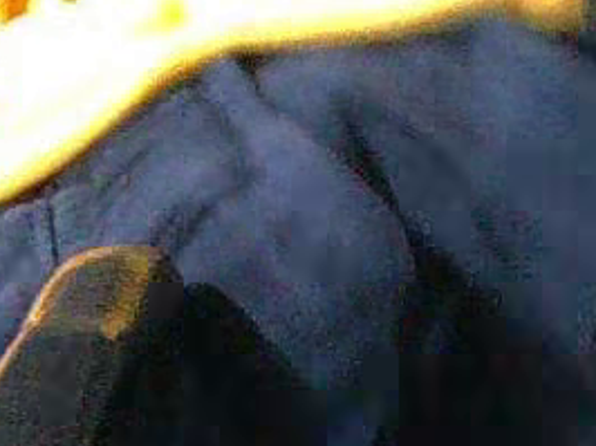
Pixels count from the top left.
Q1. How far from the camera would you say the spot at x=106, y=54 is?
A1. 16.6 centimetres.

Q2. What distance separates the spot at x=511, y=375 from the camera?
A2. 11.9 centimetres.

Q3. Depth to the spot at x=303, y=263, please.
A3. 11.5 centimetres.

